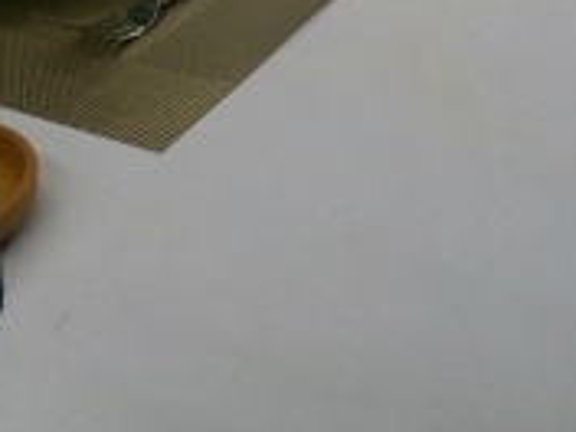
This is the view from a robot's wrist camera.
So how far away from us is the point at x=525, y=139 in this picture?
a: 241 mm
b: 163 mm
a
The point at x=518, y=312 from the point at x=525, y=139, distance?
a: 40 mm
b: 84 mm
b
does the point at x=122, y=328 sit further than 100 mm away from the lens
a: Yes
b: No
a
